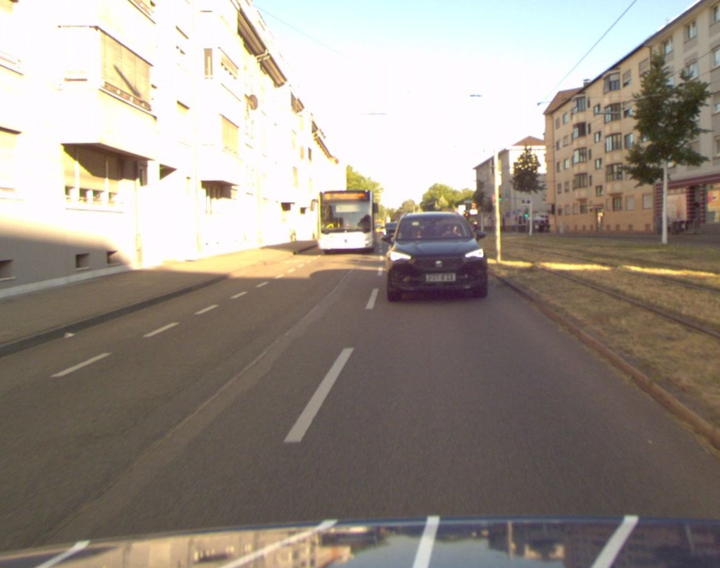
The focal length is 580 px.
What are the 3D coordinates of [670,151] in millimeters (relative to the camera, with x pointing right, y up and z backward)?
(12928, 5444, -22280)

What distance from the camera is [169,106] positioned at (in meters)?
20.8

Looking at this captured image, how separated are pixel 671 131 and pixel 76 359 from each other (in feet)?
74.4

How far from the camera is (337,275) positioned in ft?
57.6

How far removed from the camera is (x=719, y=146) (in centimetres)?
3458

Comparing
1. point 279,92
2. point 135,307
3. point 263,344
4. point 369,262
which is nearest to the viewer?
point 263,344

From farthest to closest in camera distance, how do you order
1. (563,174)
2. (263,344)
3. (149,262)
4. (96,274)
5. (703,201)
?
(563,174) > (703,201) > (149,262) > (96,274) > (263,344)

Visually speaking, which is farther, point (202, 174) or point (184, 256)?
point (202, 174)

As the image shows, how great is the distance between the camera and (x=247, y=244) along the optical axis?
106 feet

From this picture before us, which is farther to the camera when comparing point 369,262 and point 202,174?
point 202,174

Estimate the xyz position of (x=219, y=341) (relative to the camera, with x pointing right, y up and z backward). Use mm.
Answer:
(-1904, -770, -8794)

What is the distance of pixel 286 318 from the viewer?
409 inches

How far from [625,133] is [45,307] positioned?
1957 inches

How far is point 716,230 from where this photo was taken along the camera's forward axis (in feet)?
115

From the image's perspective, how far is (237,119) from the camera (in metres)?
26.5

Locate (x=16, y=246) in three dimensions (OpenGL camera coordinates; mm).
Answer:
(-6704, 821, -12660)

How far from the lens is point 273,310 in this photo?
11.4 meters

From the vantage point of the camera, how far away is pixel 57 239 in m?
14.1

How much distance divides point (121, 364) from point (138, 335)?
6.24 feet

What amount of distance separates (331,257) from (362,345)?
61.1 ft

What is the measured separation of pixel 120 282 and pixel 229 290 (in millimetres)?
2921

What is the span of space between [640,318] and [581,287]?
3.37 meters

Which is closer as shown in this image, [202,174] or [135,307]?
[135,307]
